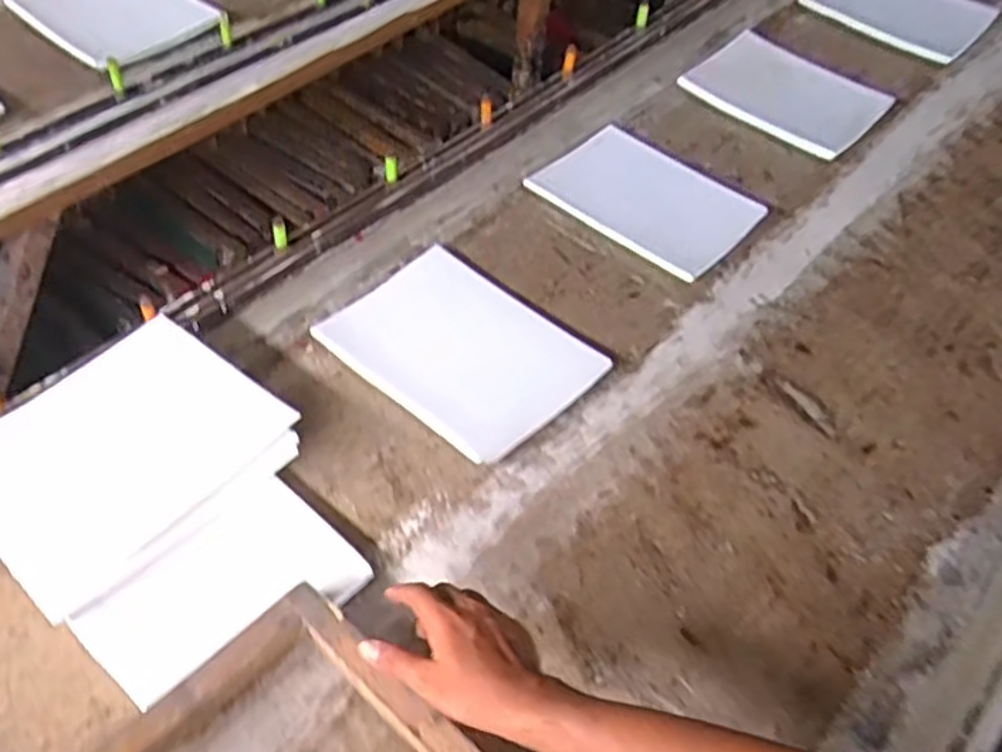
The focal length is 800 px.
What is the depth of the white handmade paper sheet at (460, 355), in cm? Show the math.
Edges: (310, 329), (612, 366)
Physical size ≈ 35.2 cm
Size in pixels = √((612 - 310)² + (366 - 329)²) = 304 px
Depth = focal length · physical size / size in pixels = 800 · 35.2 / 304 = 92.6 cm
